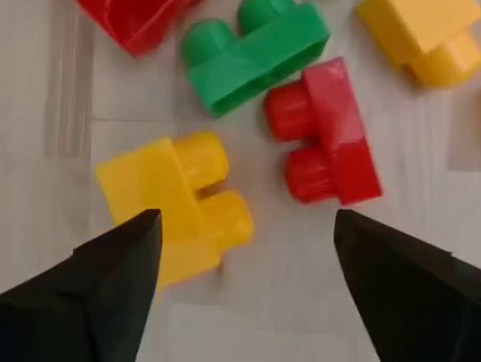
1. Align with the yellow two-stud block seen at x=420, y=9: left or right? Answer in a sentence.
Horizontally, the yellow two-stud block seen at x=420, y=9 is offset from the gripper to the right.
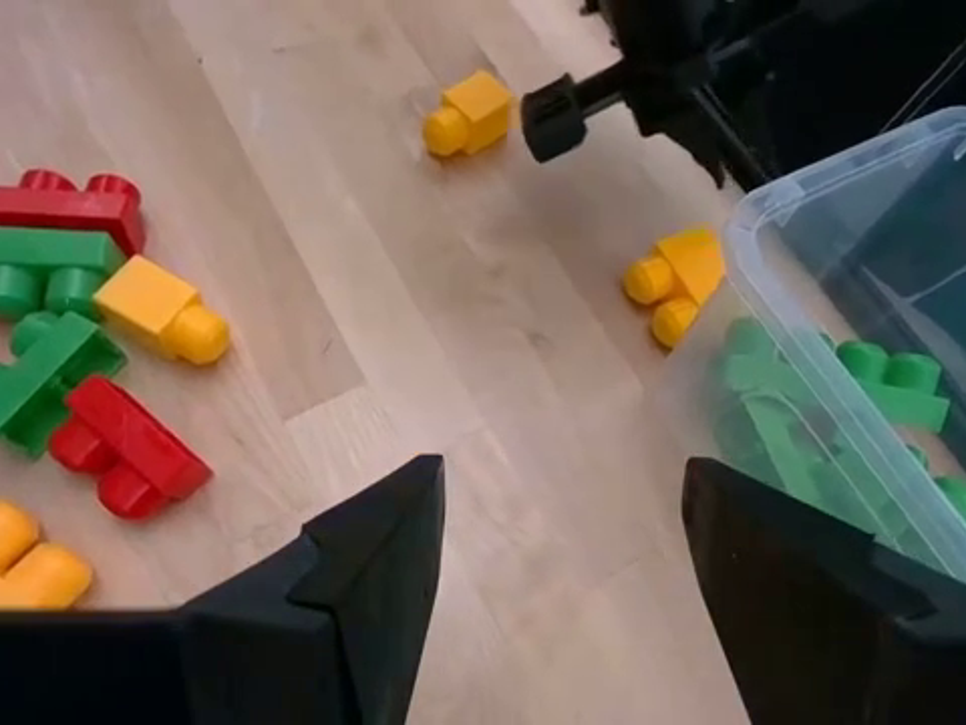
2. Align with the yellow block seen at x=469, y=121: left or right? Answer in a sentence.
Horizontally, the yellow block seen at x=469, y=121 is offset from the gripper to the left.
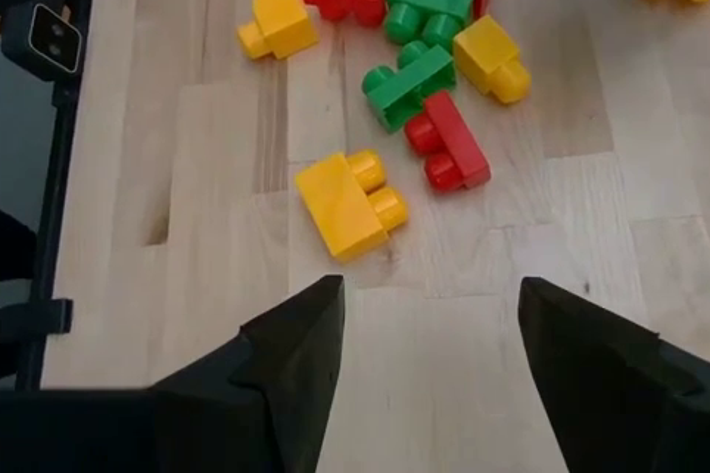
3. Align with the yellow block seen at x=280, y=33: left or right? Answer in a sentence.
Horizontally, the yellow block seen at x=280, y=33 is offset from the gripper to the left.
